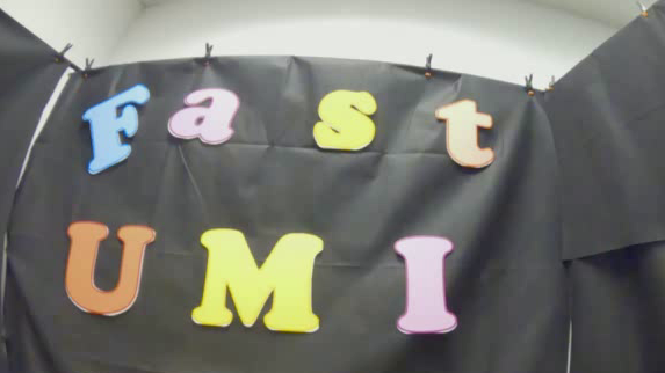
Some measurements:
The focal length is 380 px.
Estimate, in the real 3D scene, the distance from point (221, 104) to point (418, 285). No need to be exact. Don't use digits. Ninety-three centimetres.
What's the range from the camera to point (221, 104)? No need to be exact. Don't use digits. One hundred twenty-three centimetres.
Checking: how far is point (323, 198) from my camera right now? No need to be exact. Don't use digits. One hundred eleven centimetres.
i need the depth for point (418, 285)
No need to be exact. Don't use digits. Ninety-six centimetres.
